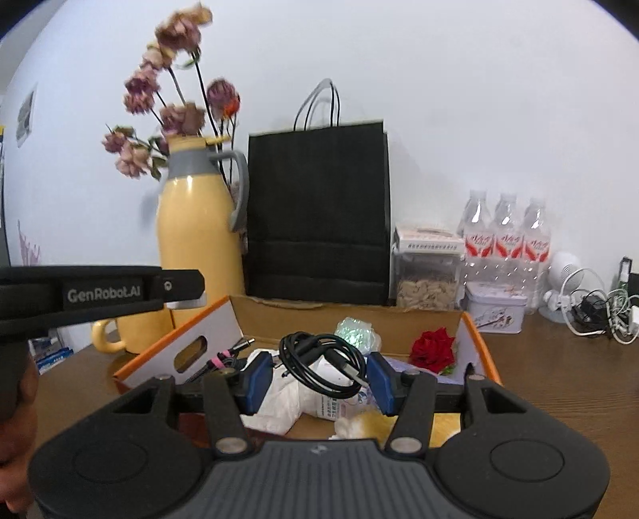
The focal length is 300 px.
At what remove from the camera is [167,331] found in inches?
16.63

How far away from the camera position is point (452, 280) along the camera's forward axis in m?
0.43

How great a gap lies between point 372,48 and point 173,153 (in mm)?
433

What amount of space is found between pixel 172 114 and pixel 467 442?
0.54 metres

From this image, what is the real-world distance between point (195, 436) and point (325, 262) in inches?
14.77

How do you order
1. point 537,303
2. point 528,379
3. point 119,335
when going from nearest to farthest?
point 528,379 → point 119,335 → point 537,303

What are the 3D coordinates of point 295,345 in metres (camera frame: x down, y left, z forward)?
(0.028, 0.012, 0.143)

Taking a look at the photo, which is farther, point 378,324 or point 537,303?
point 537,303

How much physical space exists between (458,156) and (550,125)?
0.23m

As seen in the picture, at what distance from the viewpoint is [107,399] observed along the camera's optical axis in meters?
0.28

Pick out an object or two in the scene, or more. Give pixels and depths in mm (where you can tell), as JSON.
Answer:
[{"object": "coiled black USB cable", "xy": [320, 362]}, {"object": "pale green crumpled wrapper", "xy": [353, 329], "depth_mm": 336}, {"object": "pink tie", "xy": [217, 361]}, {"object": "box", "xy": [475, 339], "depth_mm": 278}]

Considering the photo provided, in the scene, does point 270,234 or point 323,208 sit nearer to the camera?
point 323,208

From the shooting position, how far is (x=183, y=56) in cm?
54.4

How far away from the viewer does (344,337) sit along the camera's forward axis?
1.074 ft

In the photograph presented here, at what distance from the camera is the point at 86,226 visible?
87.0 cm

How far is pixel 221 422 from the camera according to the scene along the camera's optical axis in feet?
0.21

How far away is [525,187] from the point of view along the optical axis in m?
0.45

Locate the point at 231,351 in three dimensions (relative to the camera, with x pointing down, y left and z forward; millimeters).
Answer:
(72, 100, 322)
